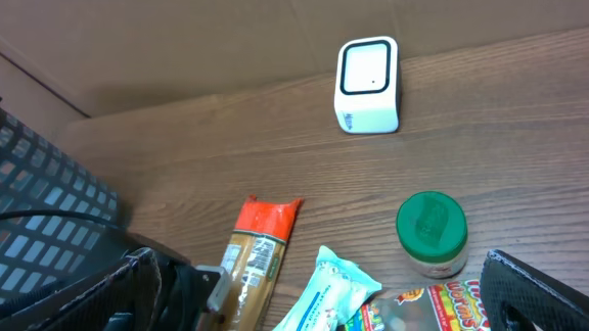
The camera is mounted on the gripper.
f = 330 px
- Which direction, right or left from the camera's perspective, does the packet at (x=340, y=286) travel if someone pushes it directly away from the white printed label at (x=233, y=249)? Return JSON.
- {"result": "right"}
- To back off from the barcode at (x=261, y=255), should the gripper head right or left in the camera's view? Return JSON.
- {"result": "right"}
- If a scanner swept across the photo starting from its right edge, which would it reach first, the packet at (x=340, y=286) or the white printed label at (x=233, y=249)? Return JSON.
- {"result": "the packet"}
